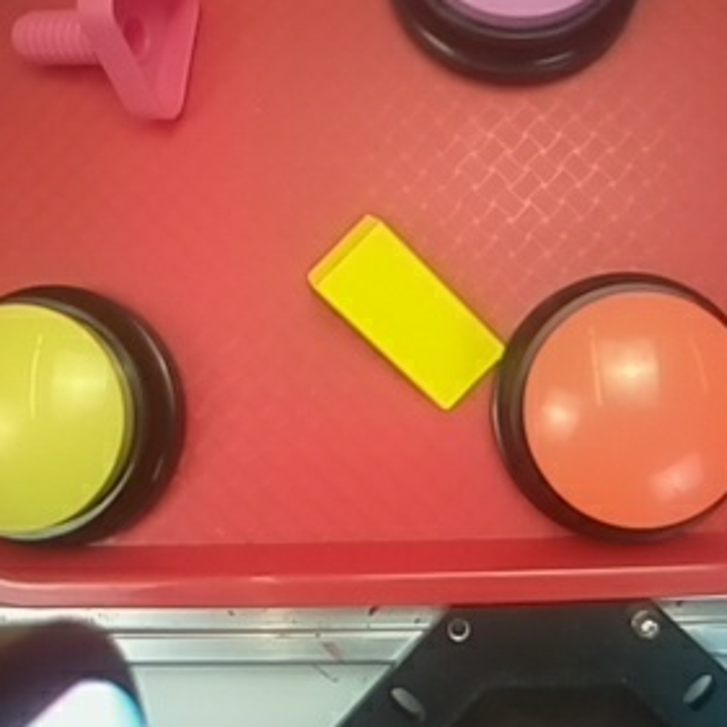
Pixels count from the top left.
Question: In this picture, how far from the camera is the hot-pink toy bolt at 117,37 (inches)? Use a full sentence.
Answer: The distance between the lens and the hot-pink toy bolt at 117,37 is 10.8 in.

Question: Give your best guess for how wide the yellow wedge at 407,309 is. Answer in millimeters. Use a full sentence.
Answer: Side to side, the width of the yellow wedge at 407,309 is about 32 mm.

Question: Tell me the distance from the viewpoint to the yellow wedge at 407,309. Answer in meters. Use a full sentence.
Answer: The estimated depth of the yellow wedge at 407,309 from the camera is 0.286 m.

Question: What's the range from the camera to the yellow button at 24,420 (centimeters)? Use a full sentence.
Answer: The camera is separated from the yellow button at 24,420 by 25.2 cm.

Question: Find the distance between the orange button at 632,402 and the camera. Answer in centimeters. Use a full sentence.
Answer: The z-distance from the camera to the orange button at 632,402 is 25.2 cm.

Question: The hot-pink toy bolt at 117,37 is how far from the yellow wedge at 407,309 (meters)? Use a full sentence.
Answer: The estimated distance from the hot-pink toy bolt at 117,37 to the yellow wedge at 407,309 is 0.130 m.

